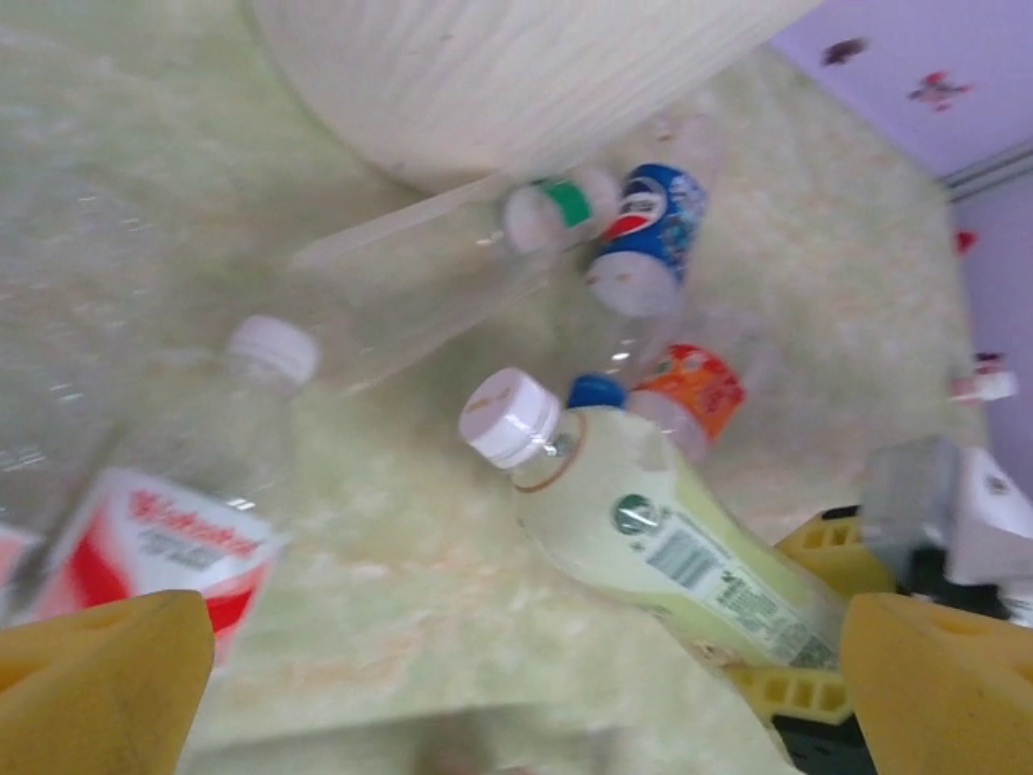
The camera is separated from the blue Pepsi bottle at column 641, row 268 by 359 mm.
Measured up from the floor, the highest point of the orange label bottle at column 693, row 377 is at 61 mm.
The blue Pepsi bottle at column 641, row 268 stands 58 mm high.
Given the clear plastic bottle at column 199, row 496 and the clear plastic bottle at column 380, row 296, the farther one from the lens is the clear plastic bottle at column 380, row 296.
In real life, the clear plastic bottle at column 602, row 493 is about 151 mm long.
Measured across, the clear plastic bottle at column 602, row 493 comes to 51 mm.
